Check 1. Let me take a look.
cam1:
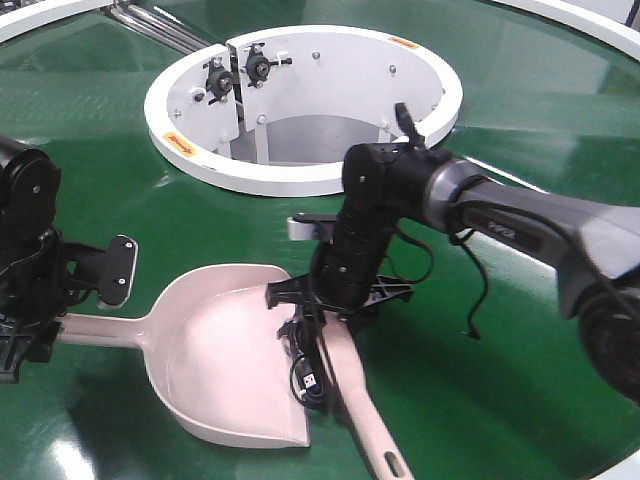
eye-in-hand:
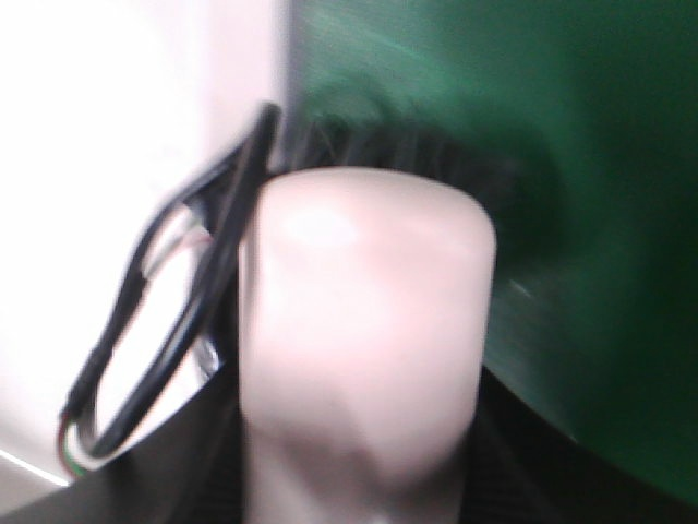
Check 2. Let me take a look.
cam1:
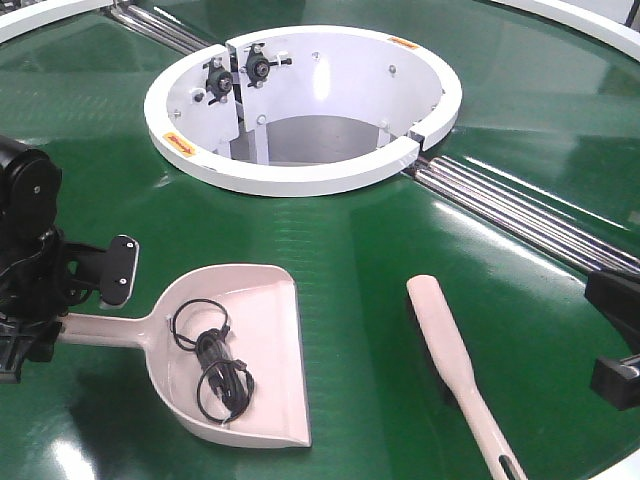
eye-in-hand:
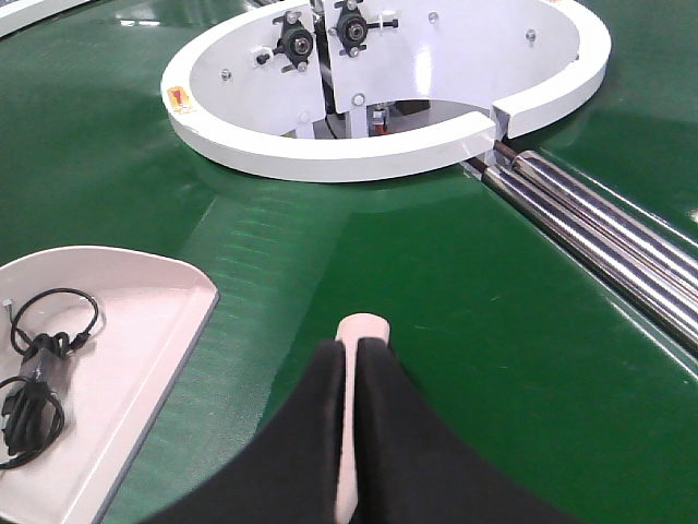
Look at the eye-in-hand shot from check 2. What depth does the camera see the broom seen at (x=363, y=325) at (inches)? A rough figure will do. 15
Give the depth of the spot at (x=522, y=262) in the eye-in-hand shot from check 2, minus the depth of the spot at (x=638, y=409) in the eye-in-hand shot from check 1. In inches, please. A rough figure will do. 13
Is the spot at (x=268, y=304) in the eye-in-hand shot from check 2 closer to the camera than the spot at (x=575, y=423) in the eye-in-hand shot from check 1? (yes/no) no
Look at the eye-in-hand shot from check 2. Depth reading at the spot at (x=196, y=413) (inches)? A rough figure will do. 16
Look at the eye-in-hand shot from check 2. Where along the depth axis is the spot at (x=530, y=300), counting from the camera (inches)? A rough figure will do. 18
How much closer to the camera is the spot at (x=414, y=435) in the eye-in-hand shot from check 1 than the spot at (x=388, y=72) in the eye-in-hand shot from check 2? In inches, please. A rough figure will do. 40
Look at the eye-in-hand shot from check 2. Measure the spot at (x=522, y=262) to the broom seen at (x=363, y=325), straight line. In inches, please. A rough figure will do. 7
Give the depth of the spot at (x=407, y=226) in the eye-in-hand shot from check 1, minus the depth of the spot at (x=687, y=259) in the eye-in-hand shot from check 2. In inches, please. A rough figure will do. -15
